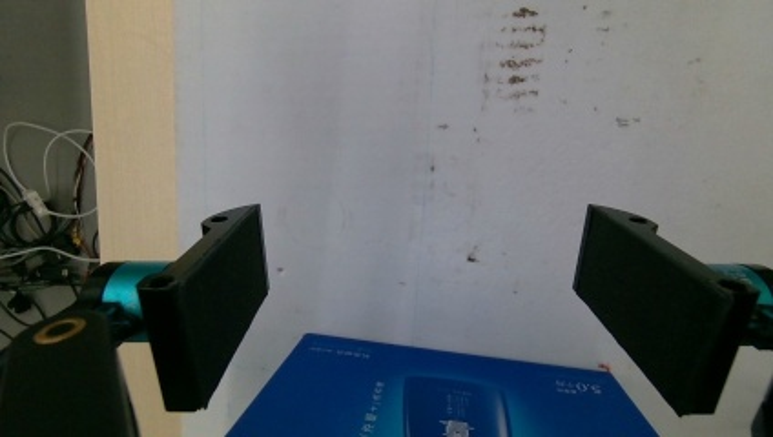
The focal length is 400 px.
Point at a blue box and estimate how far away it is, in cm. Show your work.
Location: (438, 390)
Opposite edges: (267, 385), (618, 385)
Apparent size = 618 - 267 = 351 px
Real size: about 25.1 cm
Depth = focal length * real size / apparent size = 400 * 25.1 / 351 = 28.6 cm
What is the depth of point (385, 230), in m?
0.309
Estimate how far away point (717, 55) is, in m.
0.263
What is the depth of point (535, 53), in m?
0.276
